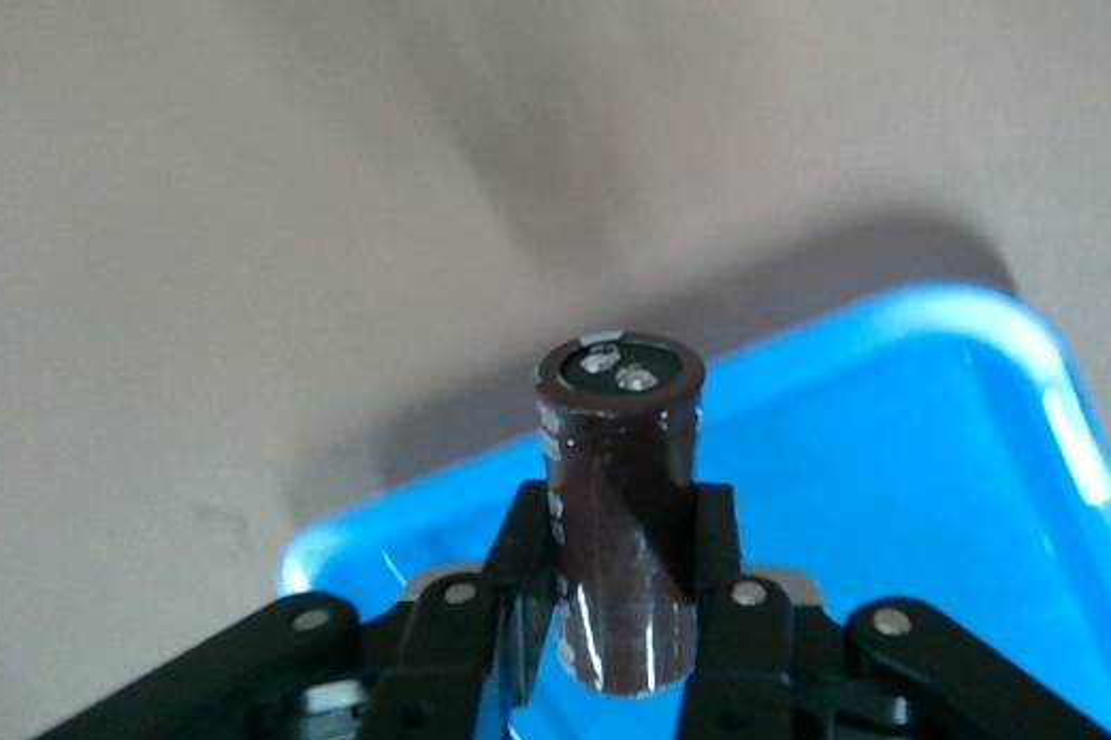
Estimate the dark brown cylindrical capacitor's real width, not how big it looks in the image. Measure in mm.
Just about 24 mm.
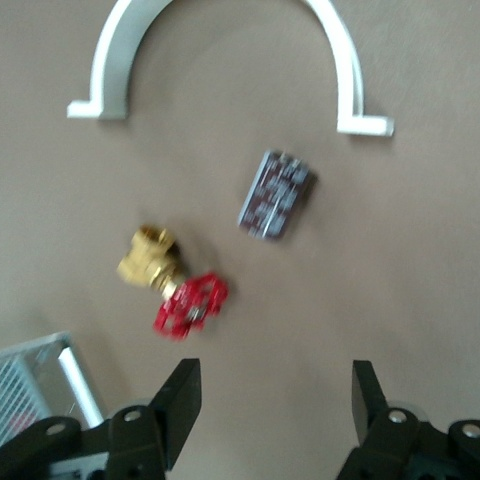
Estimate the dark brown electrolytic capacitor's real width, not how big it looks in the image. Measure in mm.
Just about 28 mm.
